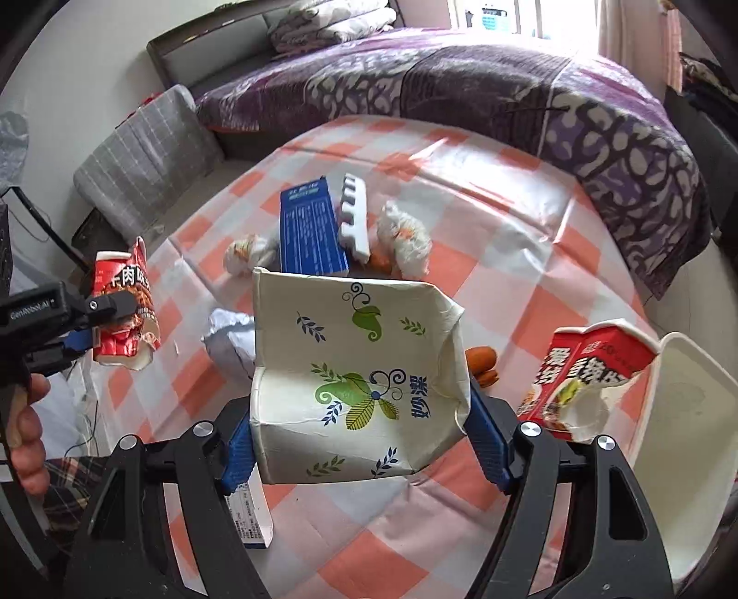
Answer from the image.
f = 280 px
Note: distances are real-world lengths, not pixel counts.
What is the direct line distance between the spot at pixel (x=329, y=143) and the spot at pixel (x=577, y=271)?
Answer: 0.460 metres
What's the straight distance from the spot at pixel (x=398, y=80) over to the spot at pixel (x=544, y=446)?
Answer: 0.573 metres
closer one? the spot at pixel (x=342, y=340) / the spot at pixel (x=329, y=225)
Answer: The spot at pixel (x=342, y=340)
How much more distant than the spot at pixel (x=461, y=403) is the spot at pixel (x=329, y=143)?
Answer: 0.380 metres
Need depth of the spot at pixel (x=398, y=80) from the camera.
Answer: 0.413 metres
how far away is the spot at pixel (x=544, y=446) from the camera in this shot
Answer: 0.062 metres
